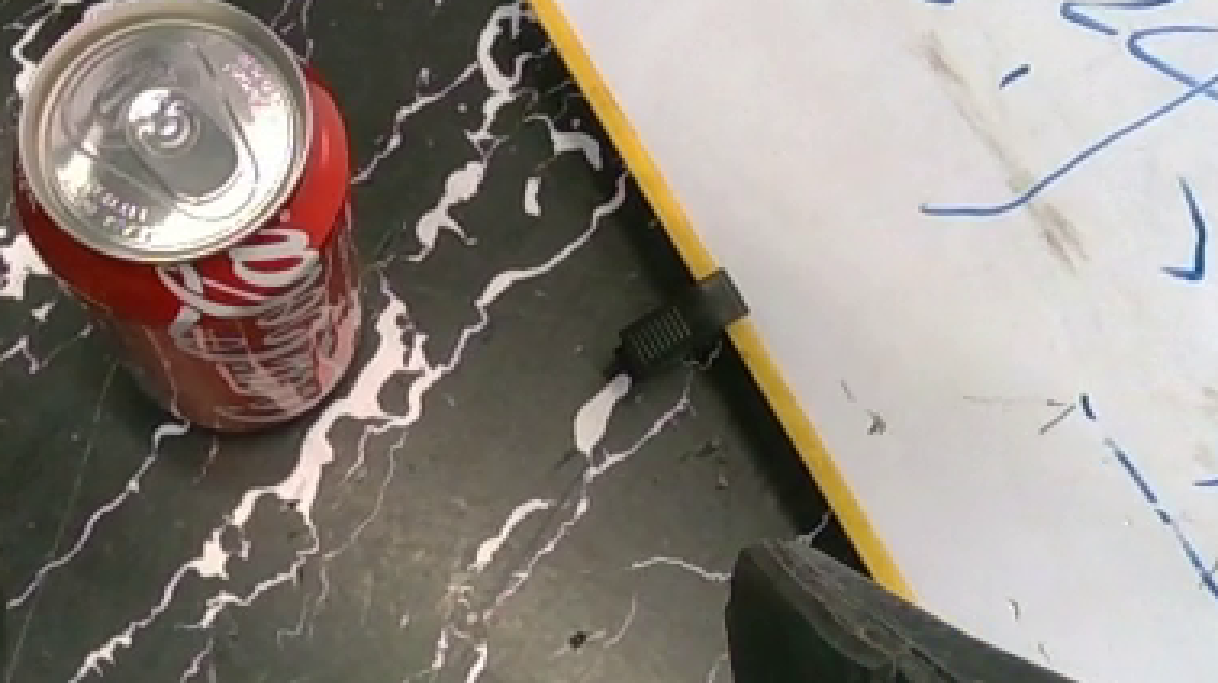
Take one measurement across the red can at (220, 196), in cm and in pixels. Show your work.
Real span ≈ 6.0 cm
Endpoints: (89, 302), (335, 104)
Span in the image = sqrt((335 - 89)^2 + (302 - 104)^2) = 316 px
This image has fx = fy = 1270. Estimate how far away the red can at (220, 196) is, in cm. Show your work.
Distance from the camera = focal length * real span / span in the image = 1270 * 6.0 / 316 = 24.1 cm
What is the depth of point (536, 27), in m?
0.367
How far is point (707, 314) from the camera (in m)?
0.307
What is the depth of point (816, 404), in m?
0.310
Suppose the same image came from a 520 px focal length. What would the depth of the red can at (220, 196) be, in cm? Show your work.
Distance from the camera = focal length * real span / span in the image = 520 * 6.0 / 316 = 9.9 cm
